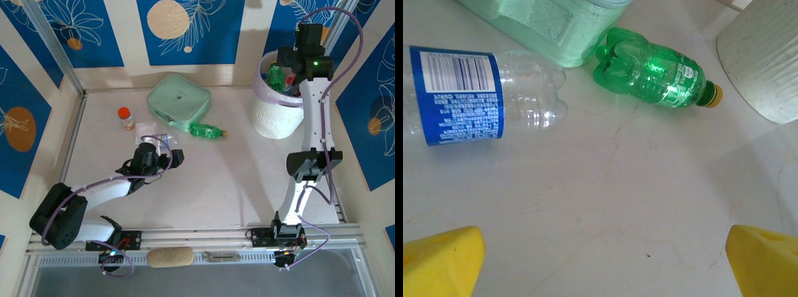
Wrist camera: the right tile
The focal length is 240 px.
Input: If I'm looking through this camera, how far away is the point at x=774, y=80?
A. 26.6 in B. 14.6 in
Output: B
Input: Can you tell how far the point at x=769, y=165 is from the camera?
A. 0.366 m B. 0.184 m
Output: A
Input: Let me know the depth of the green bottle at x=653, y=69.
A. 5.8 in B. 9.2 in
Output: B
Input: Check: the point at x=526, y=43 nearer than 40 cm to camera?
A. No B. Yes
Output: B
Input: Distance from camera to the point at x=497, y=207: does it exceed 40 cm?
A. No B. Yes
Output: A
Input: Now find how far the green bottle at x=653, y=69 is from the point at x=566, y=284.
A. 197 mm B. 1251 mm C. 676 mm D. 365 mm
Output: A
